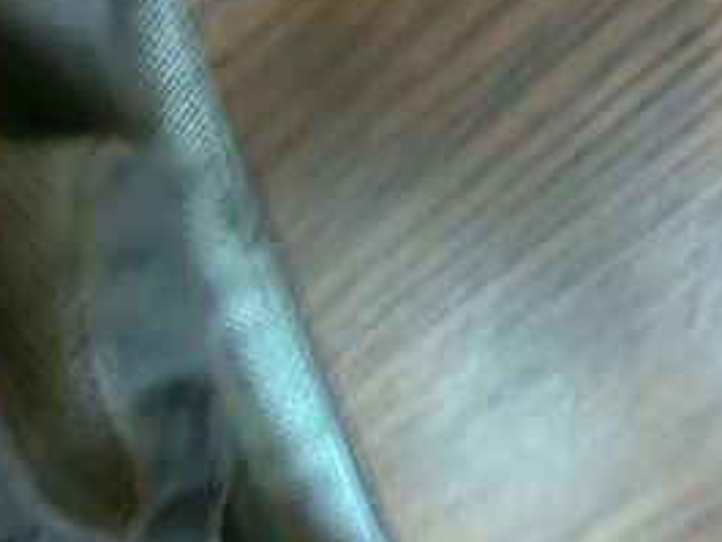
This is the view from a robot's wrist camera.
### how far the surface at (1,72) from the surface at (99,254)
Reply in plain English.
The direct distance between the surface at (1,72) and the surface at (99,254) works out to 0.037 meters.

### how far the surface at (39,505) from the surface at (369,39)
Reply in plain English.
The direct distance between the surface at (39,505) and the surface at (369,39) works out to 0.124 meters.

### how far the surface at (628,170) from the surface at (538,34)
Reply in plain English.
The direct distance between the surface at (628,170) and the surface at (538,34) works out to 0.030 meters.

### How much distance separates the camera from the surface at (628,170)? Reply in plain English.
Along the camera's viewing axis, the surface at (628,170) is 0.162 meters out.

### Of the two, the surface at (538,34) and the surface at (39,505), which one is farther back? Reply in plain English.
For the surface at (538,34) versus the surface at (39,505), the deeper object is the surface at (39,505).

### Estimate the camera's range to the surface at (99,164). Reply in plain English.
From where the picture was taken, the surface at (99,164) is about 0.160 meters away.

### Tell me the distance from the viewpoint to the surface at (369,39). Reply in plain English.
The distance from the camera to the surface at (369,39) is 0.151 meters.

